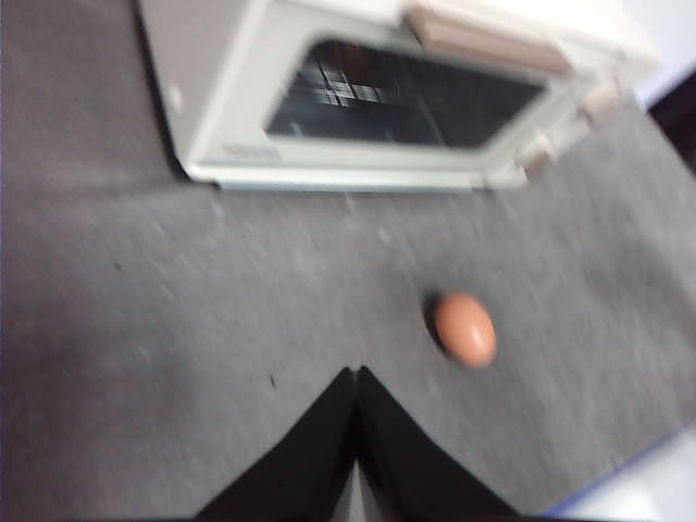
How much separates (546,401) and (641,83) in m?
0.292

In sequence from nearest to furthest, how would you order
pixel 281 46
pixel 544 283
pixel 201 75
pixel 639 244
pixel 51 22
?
1. pixel 281 46
2. pixel 201 75
3. pixel 51 22
4. pixel 544 283
5. pixel 639 244

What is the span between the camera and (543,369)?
454 mm

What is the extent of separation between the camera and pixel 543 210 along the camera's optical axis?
59.5 cm

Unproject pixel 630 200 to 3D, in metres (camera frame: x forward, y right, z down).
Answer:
(0.726, 0.400, -0.089)

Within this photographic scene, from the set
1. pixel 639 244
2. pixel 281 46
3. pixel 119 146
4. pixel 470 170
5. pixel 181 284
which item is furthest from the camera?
pixel 639 244

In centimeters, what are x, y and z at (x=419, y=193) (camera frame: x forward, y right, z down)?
(49.9, 6.3, -7.0)

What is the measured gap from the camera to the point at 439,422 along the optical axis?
37.2cm

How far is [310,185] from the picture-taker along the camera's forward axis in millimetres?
400

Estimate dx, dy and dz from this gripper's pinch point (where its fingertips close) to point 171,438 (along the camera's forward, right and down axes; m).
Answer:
(0.156, -0.105, 0.070)

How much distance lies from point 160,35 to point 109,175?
4.26 inches

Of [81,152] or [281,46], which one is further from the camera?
[81,152]

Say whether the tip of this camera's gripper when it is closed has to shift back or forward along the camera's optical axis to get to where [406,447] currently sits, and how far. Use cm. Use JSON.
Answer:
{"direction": "back", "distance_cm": 4.2}

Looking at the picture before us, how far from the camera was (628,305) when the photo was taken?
0.579m

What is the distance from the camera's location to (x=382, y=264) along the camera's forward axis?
0.424m

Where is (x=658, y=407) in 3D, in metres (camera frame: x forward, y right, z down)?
(0.509, 0.310, 0.150)

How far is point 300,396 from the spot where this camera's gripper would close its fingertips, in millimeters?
217

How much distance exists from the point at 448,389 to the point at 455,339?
40 millimetres

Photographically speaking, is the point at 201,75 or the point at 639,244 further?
the point at 639,244

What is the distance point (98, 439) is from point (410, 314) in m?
0.239

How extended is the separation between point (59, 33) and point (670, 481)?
65.2 centimetres

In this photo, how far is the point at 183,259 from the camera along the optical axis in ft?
1.106

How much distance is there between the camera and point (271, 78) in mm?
287

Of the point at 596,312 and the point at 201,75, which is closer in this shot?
the point at 201,75

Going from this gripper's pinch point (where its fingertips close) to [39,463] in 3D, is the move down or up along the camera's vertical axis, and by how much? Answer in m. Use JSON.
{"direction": "down", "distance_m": 0.071}

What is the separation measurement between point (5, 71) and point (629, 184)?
30.51 inches

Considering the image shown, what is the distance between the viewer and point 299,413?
323 millimetres
